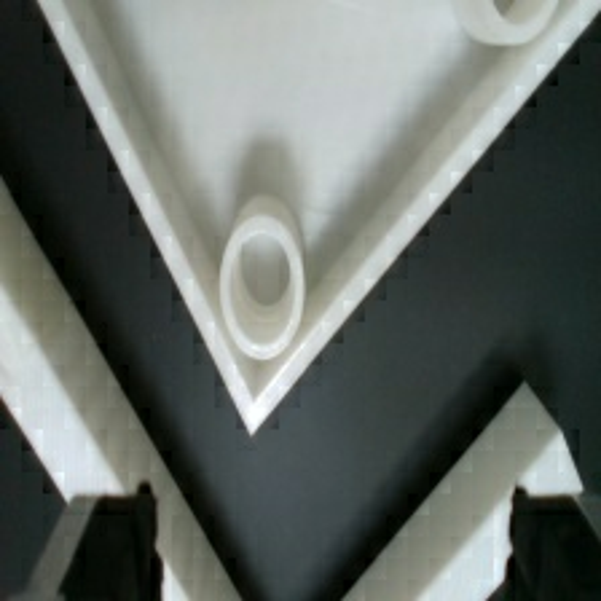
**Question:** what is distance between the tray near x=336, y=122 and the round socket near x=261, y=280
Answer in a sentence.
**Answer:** The segment joining the tray near x=336, y=122 and the round socket near x=261, y=280 has a length of 50 millimeters.

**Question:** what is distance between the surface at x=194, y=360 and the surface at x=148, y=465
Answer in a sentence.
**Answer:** The segment joining the surface at x=194, y=360 and the surface at x=148, y=465 has a length of 31 millimeters.

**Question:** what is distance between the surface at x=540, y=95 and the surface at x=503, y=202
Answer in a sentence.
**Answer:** The segment joining the surface at x=540, y=95 and the surface at x=503, y=202 has a length of 29 millimeters.

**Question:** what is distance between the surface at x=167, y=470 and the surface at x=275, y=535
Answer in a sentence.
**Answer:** The segment joining the surface at x=167, y=470 and the surface at x=275, y=535 has a length of 55 millimeters.

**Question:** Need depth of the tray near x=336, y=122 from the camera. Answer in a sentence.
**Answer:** In camera coordinates, the tray near x=336, y=122 has a depth of 177 millimeters.

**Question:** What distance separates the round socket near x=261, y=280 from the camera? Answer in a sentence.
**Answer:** The round socket near x=261, y=280 has a depth from the camera of 186 millimeters.

